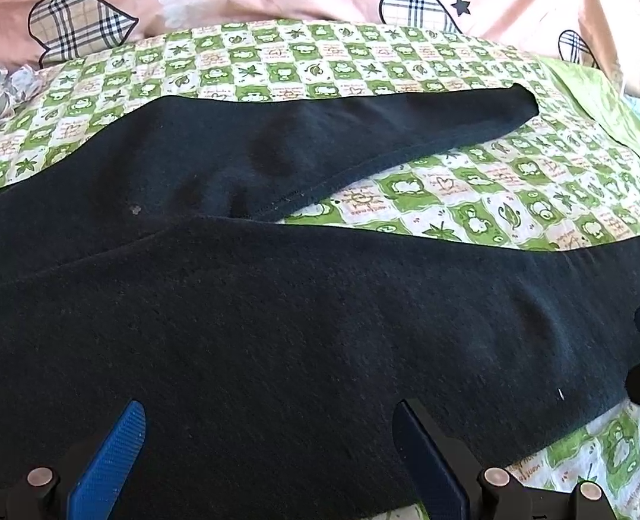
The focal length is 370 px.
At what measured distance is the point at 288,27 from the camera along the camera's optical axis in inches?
17.94

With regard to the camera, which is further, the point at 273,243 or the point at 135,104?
the point at 135,104

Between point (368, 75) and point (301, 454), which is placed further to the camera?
point (368, 75)

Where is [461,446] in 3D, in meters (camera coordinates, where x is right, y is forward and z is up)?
(0.040, 0.083, -0.048)

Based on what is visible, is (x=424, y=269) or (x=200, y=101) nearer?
(x=424, y=269)

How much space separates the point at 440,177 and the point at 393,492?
0.807 feet

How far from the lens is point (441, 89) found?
443mm

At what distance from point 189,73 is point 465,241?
0.351 metres

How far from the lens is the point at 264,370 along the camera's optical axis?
0.503 feet

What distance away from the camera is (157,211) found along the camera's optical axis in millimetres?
211

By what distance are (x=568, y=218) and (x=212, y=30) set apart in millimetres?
494

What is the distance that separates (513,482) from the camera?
0.067m

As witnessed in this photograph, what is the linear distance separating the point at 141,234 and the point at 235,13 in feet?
1.426

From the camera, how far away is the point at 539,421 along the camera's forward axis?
0.151 m

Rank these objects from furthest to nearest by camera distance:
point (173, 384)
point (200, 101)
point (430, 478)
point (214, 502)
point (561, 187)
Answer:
1. point (561, 187)
2. point (200, 101)
3. point (173, 384)
4. point (214, 502)
5. point (430, 478)

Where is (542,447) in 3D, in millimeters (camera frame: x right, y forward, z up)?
(118, 143, -89)

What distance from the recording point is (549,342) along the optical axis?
0.601 ft

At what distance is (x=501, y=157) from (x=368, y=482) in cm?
33.7

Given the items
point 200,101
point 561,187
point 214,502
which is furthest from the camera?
point 561,187

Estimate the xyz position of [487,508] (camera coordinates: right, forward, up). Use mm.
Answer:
(41, 63, -54)

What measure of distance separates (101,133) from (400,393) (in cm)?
27.8

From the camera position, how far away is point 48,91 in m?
0.344

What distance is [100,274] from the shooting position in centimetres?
17.5
